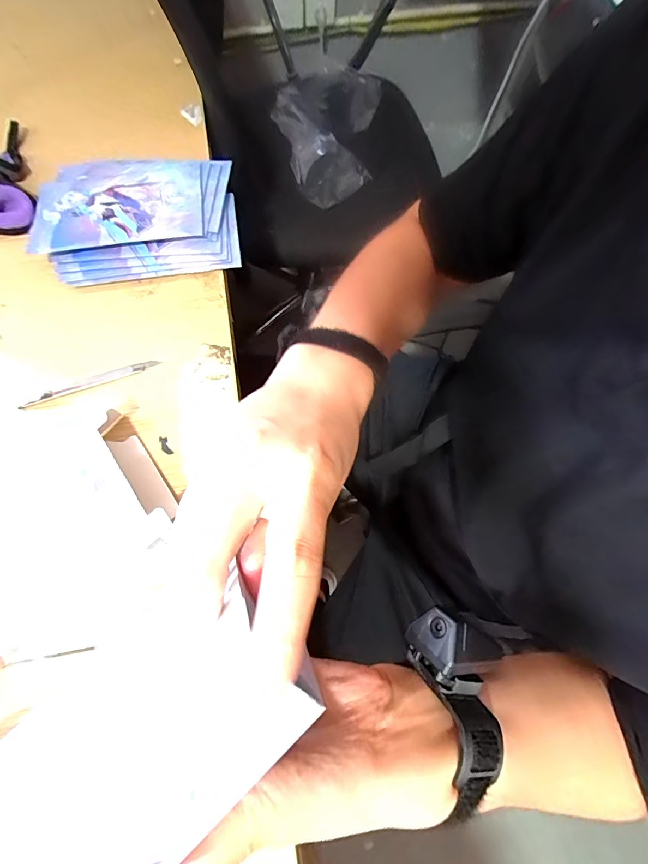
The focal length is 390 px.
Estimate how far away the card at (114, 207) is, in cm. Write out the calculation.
Opposite edges: (35, 214), (201, 193)
Real size ≈ 19.9 cm
Size in the image = √((201 - 35)² + (214 - 193)²) = 167 px
Distance from the camera = focal length × real size / size in the image = 390 × 19.9 / 167 = 46.5 cm
